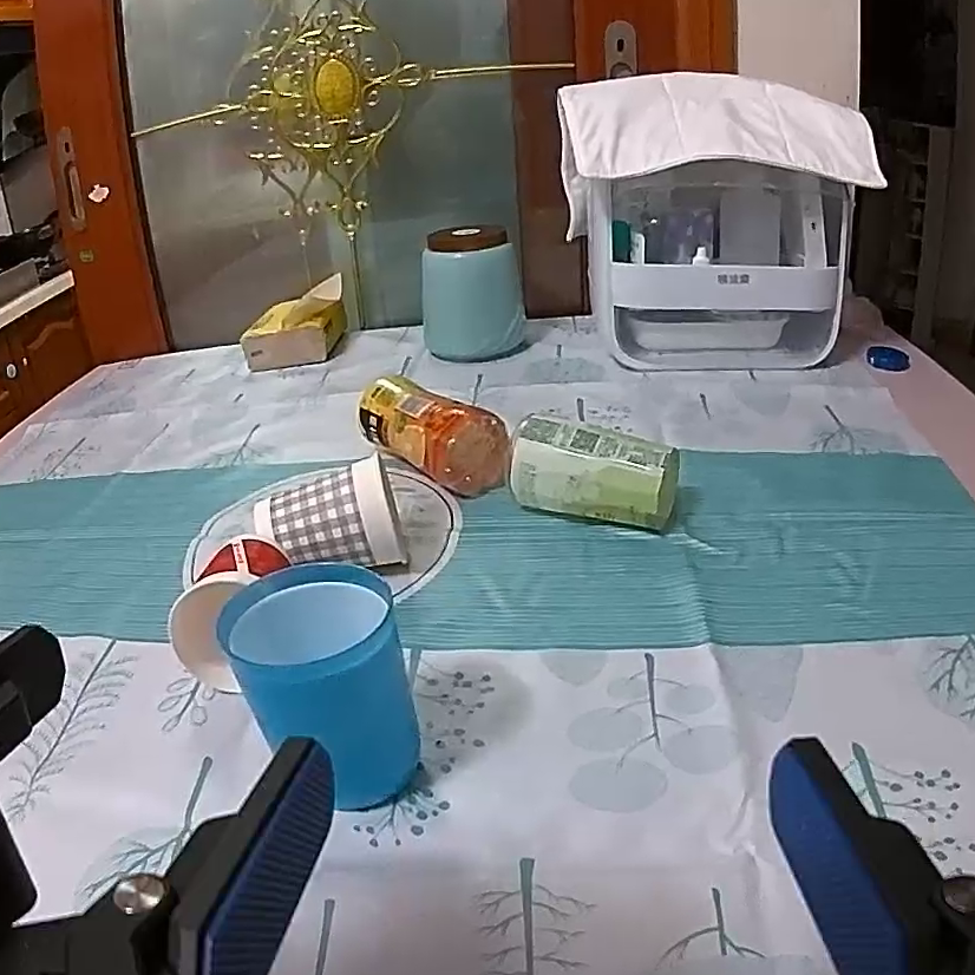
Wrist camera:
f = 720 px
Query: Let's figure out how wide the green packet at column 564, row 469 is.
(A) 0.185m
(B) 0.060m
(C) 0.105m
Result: (B) 0.060m
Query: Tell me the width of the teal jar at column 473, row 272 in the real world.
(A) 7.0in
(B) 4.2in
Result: (B) 4.2in
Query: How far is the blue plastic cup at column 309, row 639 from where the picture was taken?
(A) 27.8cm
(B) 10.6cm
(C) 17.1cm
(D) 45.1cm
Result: (A) 27.8cm
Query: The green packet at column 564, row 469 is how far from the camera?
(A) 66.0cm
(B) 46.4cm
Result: (B) 46.4cm
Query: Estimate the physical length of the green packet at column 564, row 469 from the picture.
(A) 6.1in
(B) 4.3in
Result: (B) 4.3in
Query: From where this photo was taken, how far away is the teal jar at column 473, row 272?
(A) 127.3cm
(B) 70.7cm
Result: (B) 70.7cm
